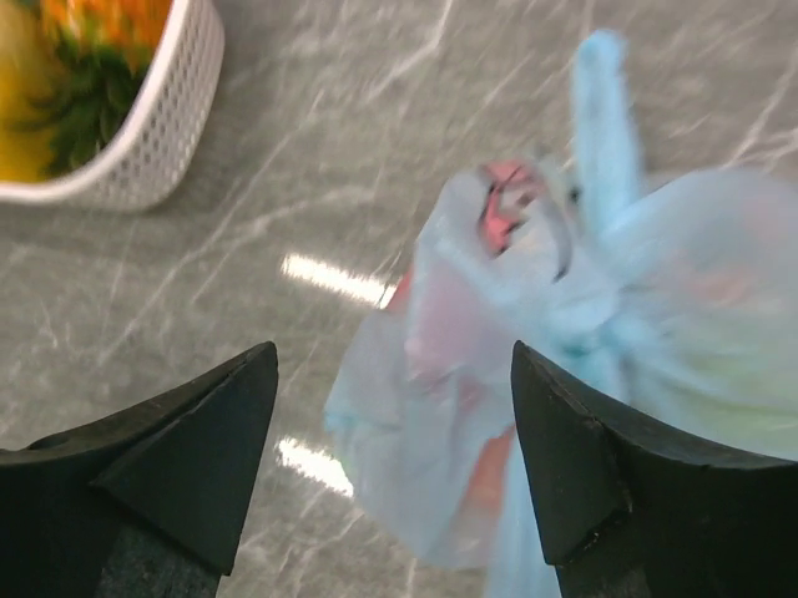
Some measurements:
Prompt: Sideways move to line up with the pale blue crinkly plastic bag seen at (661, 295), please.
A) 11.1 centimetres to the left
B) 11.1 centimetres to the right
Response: B

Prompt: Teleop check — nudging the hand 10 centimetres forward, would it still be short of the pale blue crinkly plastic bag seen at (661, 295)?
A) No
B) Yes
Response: A

